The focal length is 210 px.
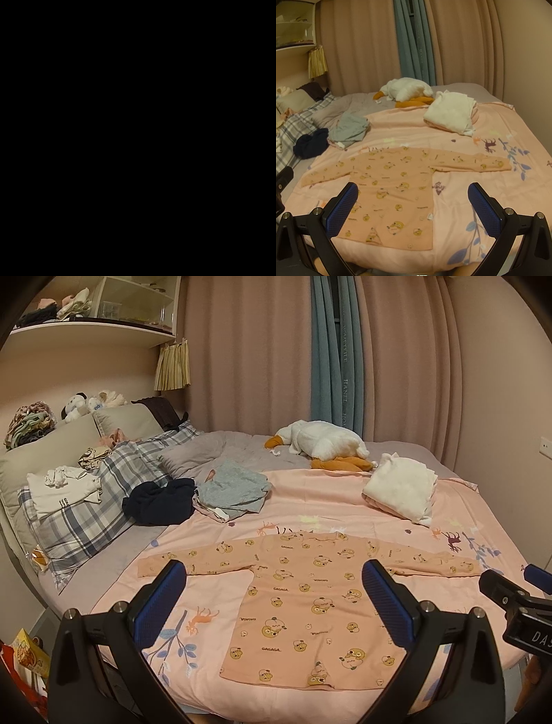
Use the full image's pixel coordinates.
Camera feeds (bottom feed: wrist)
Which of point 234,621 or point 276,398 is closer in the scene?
point 234,621

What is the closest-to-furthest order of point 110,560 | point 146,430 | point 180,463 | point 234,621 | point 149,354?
point 234,621 < point 110,560 < point 180,463 < point 146,430 < point 149,354

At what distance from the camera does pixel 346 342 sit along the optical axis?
109.9cm

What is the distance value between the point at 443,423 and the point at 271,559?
1688mm

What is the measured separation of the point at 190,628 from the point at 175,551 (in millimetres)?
278

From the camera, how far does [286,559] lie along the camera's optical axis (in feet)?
1.816

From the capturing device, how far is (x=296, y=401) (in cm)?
142.3

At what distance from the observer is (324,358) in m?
1.209

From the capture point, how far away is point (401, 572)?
469 millimetres

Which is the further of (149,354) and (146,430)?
(149,354)

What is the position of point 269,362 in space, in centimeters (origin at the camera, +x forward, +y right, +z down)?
(131.1, -5.4, -101.8)

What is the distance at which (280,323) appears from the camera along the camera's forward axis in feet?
3.762

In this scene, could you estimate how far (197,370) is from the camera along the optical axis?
136.6 centimetres

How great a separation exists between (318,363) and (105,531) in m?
1.566

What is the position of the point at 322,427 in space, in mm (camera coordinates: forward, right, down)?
(1060, 241, -388)

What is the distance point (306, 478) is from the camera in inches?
33.66

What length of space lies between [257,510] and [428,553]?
607mm
